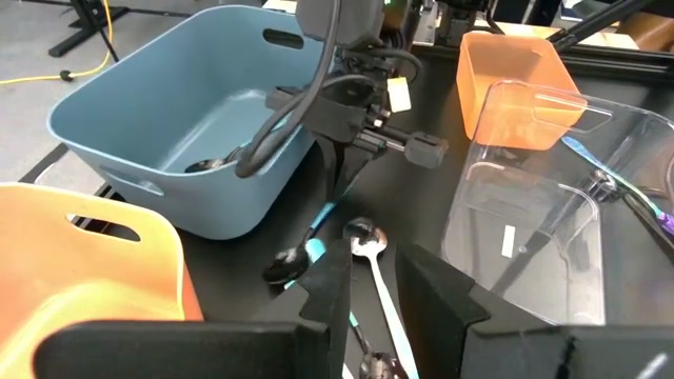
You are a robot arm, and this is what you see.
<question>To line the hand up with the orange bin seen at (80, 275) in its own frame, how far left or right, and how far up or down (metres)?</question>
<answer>Move the gripper 0.236 metres left and 0.112 metres down.</answer>
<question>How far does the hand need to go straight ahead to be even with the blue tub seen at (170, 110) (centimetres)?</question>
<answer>Estimated 32.9 centimetres.</answer>
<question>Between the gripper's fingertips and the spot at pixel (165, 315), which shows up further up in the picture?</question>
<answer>In the picture, the gripper's fingertips appear further up.</answer>
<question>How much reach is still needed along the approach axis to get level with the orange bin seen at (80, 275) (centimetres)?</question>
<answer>Estimated 15.4 centimetres.</answer>
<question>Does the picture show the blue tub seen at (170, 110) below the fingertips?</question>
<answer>No.</answer>
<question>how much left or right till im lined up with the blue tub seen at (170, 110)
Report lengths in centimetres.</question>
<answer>From here, 22.0 centimetres left.</answer>
